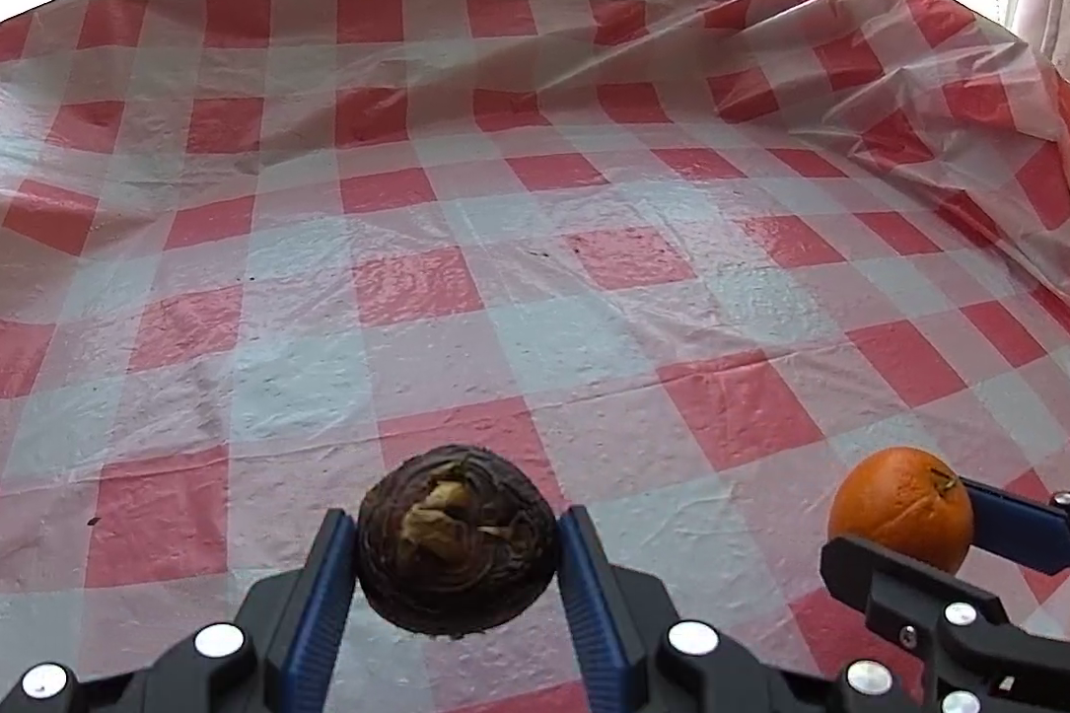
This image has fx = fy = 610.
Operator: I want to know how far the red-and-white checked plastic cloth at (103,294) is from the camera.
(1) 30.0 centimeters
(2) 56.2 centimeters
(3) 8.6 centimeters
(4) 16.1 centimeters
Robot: (1)
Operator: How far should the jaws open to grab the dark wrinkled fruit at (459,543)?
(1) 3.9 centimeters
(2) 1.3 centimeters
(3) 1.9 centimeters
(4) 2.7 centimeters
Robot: (1)
